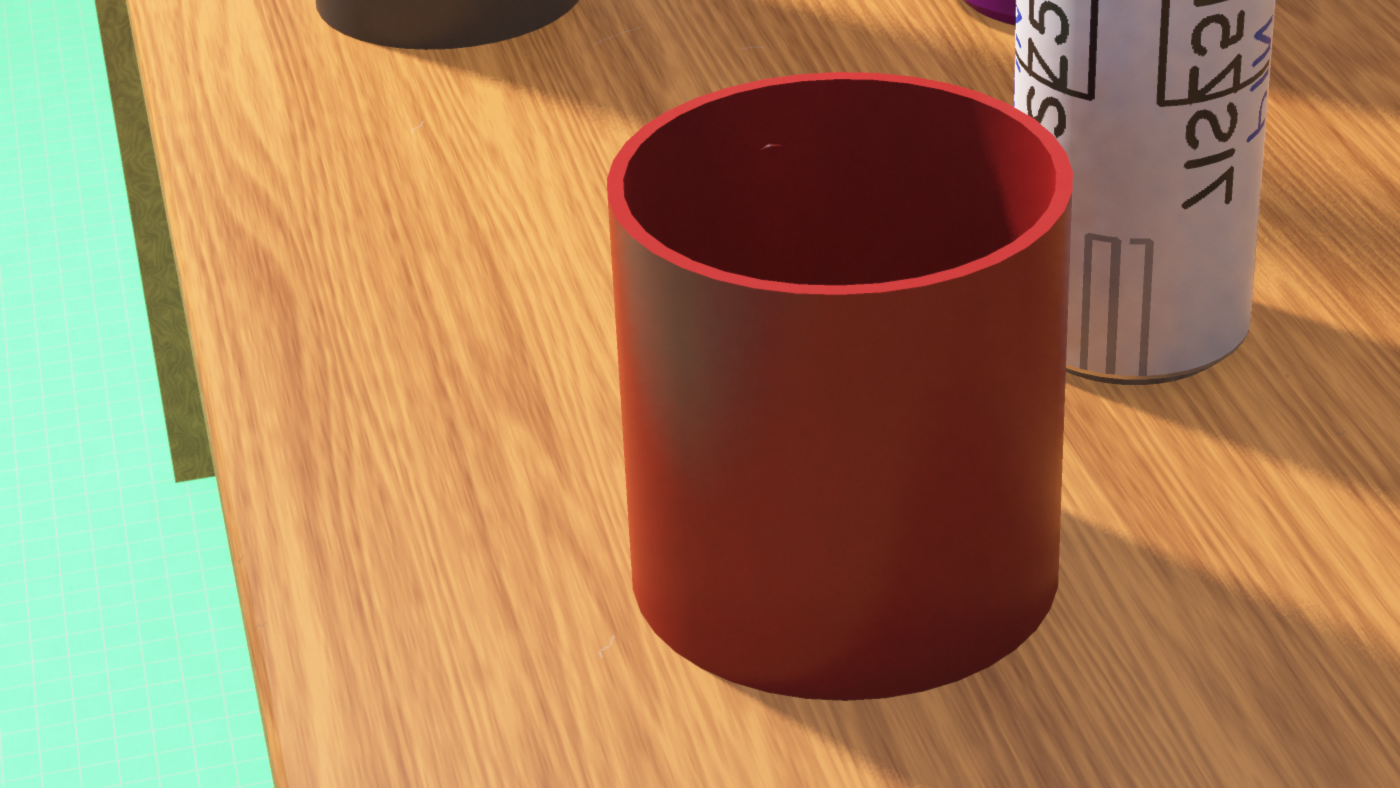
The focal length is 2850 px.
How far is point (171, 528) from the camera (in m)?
1.722
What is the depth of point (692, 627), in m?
0.536
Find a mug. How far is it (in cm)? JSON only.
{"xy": [845, 410], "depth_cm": 49.5}
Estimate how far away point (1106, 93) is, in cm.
57.7
